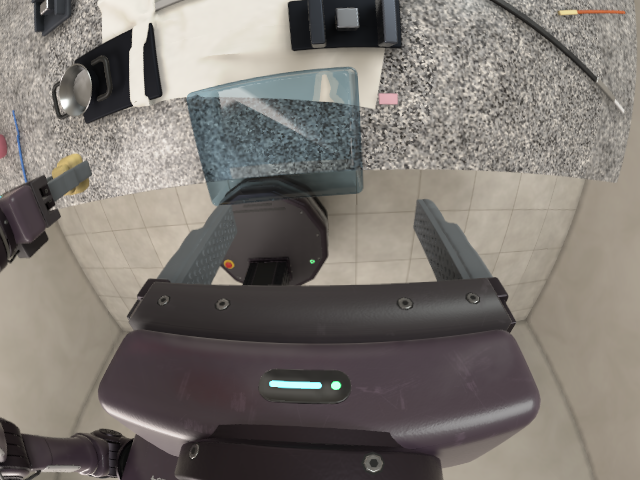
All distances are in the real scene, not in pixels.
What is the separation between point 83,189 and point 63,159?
48 millimetres

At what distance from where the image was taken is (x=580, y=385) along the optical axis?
41.10 inches

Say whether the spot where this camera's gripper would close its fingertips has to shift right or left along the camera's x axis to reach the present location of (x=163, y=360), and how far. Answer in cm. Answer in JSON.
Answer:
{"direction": "left", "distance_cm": 4.0}

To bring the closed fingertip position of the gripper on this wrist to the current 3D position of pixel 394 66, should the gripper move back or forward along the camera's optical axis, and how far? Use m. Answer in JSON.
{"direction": "forward", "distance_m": 0.184}

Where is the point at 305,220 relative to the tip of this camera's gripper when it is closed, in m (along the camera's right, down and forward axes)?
(-0.058, -0.060, 0.888)

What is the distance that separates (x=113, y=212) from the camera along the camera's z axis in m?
1.330

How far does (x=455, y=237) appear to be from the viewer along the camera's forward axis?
117 mm

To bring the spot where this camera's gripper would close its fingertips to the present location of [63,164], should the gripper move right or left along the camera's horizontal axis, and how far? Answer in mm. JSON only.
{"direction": "left", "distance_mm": 307}

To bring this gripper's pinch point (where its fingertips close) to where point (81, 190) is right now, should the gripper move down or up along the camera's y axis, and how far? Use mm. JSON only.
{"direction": "up", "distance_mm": 45}

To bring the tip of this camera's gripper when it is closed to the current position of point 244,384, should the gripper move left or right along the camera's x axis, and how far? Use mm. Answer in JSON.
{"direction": "left", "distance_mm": 18}

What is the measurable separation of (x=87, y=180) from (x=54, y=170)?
4.8 cm

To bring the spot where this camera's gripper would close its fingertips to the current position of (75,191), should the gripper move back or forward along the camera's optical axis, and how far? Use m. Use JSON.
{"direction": "forward", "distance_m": 0.075}

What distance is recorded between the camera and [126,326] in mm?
1967

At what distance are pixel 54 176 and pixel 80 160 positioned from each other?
40 millimetres

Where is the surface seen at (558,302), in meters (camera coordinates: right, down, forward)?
(1.716, 0.450, 1.421)

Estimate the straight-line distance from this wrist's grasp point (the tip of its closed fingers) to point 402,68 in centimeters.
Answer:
33.0

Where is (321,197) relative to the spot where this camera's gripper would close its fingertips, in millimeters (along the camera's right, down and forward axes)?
(5, -184, 1116)

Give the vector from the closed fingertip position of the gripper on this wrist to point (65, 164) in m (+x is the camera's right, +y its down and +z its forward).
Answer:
(-0.299, -0.073, 0.052)

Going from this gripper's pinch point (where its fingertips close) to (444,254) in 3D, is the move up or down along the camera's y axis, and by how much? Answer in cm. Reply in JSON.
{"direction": "down", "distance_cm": 2.1}

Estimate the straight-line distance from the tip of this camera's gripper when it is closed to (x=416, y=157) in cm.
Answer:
33.3
